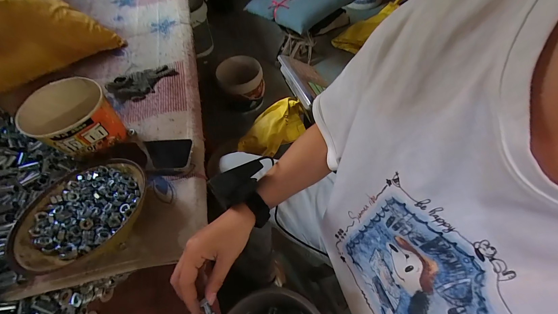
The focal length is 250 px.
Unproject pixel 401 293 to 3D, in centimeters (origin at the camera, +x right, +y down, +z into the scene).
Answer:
(13.9, 15.5, 28.6)

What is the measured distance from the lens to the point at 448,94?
0.607ft

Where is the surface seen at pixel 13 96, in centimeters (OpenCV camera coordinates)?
(-68.1, -15.6, 64.6)

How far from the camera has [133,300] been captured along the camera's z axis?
0.360 m

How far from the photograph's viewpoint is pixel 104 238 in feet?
1.242

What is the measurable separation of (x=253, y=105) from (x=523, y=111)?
1102 millimetres

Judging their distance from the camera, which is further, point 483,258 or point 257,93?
point 257,93

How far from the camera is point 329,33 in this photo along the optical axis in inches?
52.37

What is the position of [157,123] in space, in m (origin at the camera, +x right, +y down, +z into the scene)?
(-0.272, -0.076, 0.565)

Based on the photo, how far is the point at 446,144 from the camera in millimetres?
196

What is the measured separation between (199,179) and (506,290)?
0.432 meters

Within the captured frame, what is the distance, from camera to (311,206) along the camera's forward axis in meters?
0.474

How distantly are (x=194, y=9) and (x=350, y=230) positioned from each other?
1296 mm

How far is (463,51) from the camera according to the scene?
17.4 centimetres

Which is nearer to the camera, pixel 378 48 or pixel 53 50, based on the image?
pixel 378 48

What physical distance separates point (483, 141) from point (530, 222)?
58 millimetres

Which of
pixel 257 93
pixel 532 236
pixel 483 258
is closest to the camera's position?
pixel 532 236

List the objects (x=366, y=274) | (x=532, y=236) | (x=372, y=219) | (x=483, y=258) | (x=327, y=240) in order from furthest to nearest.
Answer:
1. (x=327, y=240)
2. (x=366, y=274)
3. (x=372, y=219)
4. (x=483, y=258)
5. (x=532, y=236)

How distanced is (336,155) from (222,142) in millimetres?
667

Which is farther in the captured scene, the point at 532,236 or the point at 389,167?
the point at 389,167

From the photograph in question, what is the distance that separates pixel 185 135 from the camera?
53.8cm

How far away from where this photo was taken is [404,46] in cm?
19.8

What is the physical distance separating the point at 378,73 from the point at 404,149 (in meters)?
0.071
